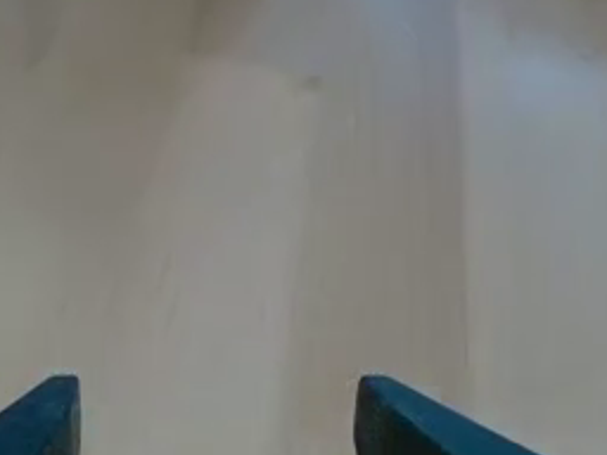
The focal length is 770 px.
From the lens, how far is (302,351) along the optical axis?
200mm

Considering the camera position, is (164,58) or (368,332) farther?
(164,58)

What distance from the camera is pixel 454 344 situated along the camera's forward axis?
0.209 metres

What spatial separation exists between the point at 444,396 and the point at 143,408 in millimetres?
75

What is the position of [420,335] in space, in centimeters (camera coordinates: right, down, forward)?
(3.0, 2.8, 21.0)

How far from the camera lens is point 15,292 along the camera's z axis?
7.71 inches

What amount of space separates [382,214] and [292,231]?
28mm

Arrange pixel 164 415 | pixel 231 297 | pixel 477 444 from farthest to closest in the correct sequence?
pixel 231 297 > pixel 164 415 > pixel 477 444

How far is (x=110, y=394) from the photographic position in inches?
7.19

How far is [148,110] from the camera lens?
0.247 meters

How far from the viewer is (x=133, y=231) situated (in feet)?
0.708

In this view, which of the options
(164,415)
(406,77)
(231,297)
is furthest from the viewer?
(406,77)

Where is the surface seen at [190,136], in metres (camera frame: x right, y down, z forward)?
(-0.036, -0.029, 0.243)

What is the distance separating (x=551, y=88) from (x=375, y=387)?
20.2 cm

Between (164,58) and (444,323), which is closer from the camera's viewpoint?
(444,323)

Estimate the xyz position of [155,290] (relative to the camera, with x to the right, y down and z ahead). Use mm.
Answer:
(-40, 17, 204)

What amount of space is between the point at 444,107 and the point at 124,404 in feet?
0.484

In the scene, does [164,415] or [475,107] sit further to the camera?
[475,107]

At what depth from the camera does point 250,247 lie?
219 mm

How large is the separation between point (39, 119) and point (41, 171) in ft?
0.075

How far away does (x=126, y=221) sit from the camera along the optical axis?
217 mm

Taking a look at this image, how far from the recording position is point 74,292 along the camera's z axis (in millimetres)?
199
